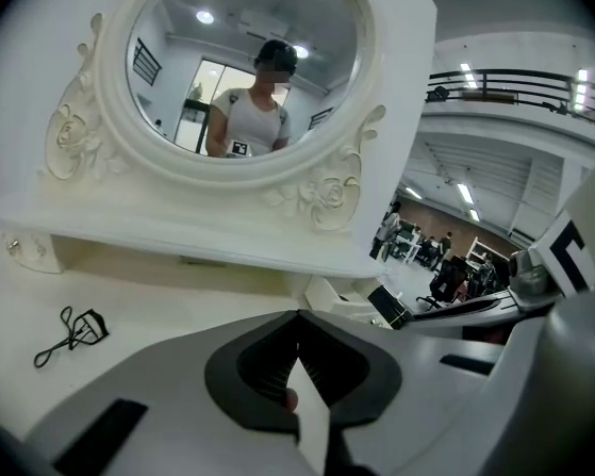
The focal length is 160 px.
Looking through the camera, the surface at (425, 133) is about 6 ft away.
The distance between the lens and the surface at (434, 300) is 8 ft.
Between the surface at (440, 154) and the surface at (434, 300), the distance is 9 ft.
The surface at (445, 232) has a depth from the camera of 10 ft.
